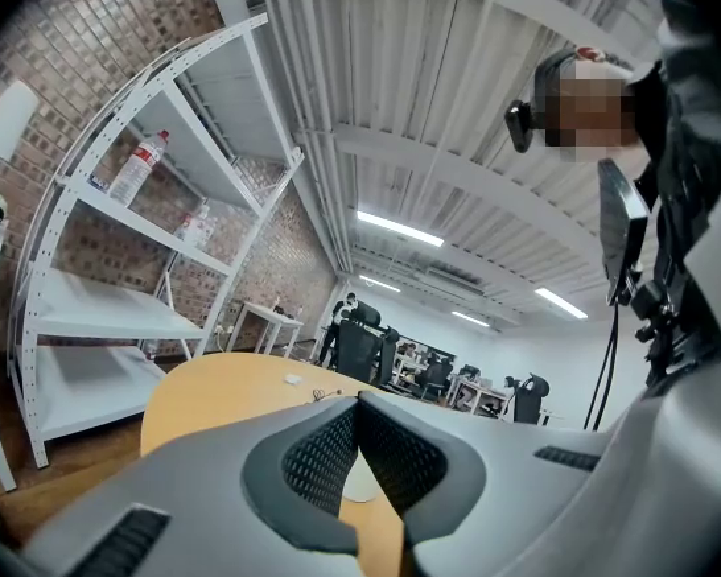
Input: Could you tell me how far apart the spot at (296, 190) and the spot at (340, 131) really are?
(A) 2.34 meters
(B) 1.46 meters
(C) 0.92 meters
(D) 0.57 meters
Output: C
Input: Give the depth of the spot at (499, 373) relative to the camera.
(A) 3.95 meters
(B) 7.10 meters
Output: A
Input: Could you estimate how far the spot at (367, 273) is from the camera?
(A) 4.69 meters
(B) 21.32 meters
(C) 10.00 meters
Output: A
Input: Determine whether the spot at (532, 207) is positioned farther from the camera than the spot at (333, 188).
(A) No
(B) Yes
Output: A
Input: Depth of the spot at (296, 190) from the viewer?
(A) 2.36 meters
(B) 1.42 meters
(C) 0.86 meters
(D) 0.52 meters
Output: A
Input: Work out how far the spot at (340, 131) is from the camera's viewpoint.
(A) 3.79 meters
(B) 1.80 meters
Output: B
